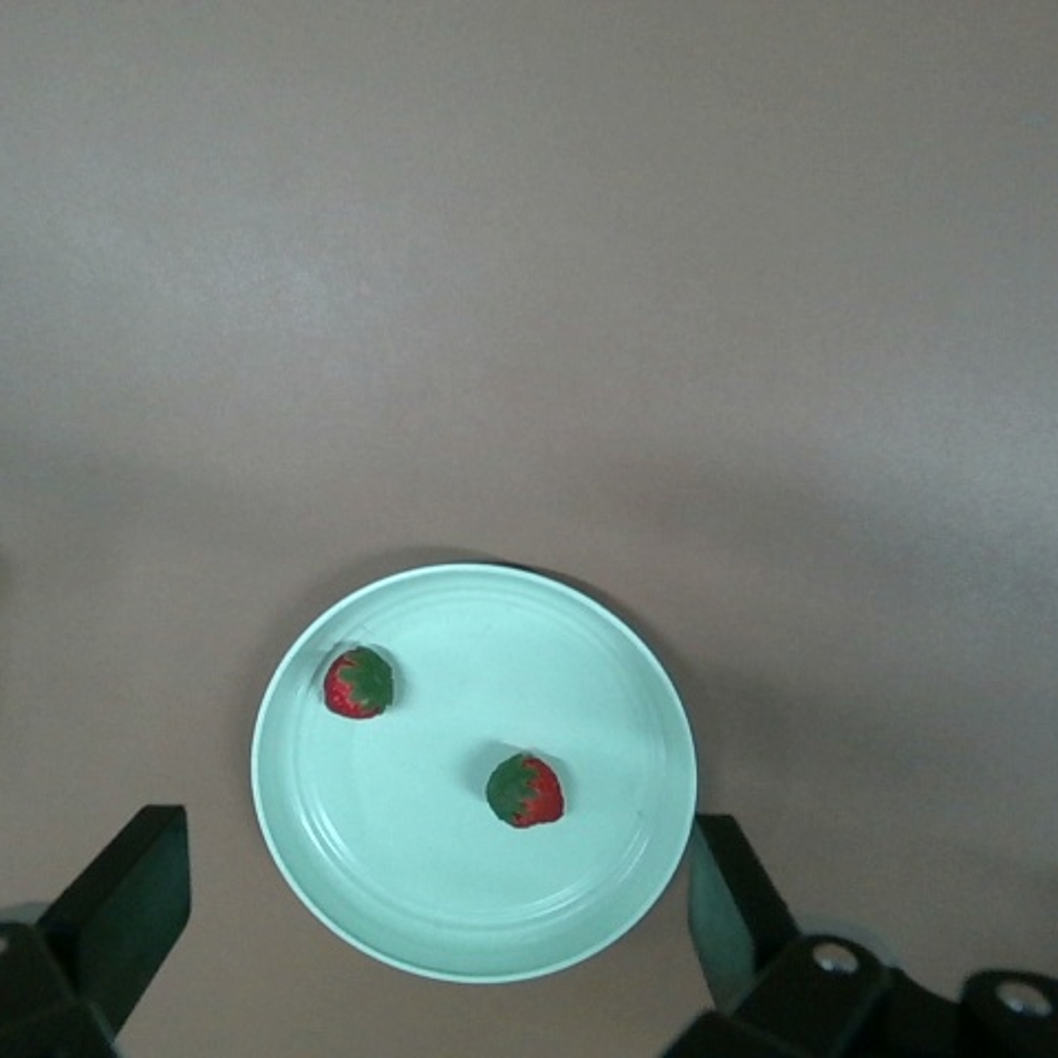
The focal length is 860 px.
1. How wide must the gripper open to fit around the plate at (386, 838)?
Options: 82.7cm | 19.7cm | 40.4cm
19.7cm
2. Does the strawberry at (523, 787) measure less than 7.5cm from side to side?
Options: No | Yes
Yes
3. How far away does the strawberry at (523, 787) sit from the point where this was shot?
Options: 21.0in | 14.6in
14.6in
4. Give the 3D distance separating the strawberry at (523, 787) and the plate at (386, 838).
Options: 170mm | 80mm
80mm
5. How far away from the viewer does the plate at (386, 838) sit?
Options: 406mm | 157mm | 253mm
406mm
